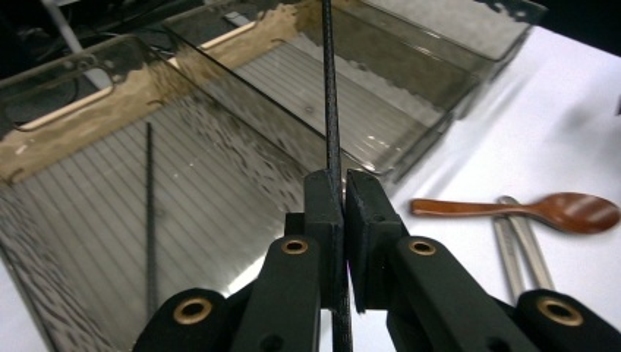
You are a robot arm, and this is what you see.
shallower of point (x=158, y=93) and point (x=18, y=276) = Point (x=18, y=276).
distance from camera to point (x=507, y=43) = 0.399 meters.
farthest of point (x=506, y=179) and point (x=555, y=88) = Point (x=555, y=88).
depth at point (x=138, y=62) = 0.302 meters.
point (x=84, y=279) camera distance = 0.233 meters.
